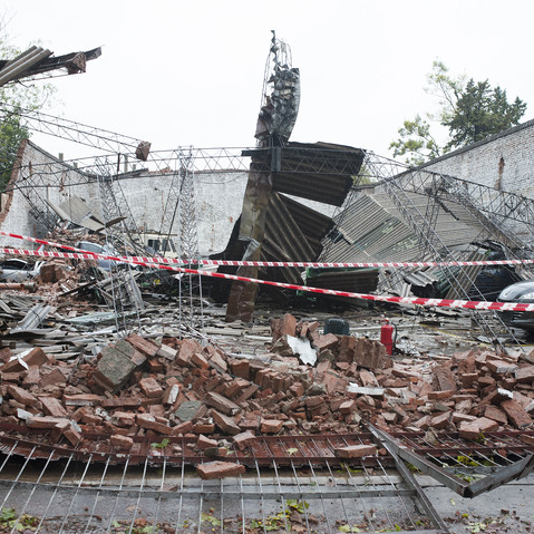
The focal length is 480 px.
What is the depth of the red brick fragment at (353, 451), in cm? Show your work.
Edge pixels: (334, 452), (377, 450)
Physical span ~ 34.6 cm
Span in the image = sqrt((377 - 334)**2 + (452 - 450)**2) = 43 px
Distance = focal length * physical span / span in the image = 480 * 34.6 / 43 = 386.2 cm
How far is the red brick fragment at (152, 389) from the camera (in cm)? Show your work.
Edge pixels: (140, 388), (162, 388)
Physical span ~ 22.1 cm
Span in the image = 162 - 140 = 22 px
Distance = focal length * physical span / span in the image = 480 * 22.1 / 22 = 482.2 cm
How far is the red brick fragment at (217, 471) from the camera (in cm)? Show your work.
Edge pixels: (196, 472), (245, 466)
Physical span ~ 36.4 cm
Span in the image = sqrt((245 - 196)**2 + (472 - 466)**2) = 49 px
Distance = focal length * physical span / span in the image = 480 * 36.4 / 49 = 356.6 cm
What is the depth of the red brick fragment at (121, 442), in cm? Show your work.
Edge pixels: (109, 438), (133, 445)
Physical span ~ 20.1 cm
Span in the image = sqrt((133 - 109)**2 + (445 - 438)**2) = 25 px
Distance = focal length * physical span / span in the image = 480 * 20.1 / 25 = 385.9 cm
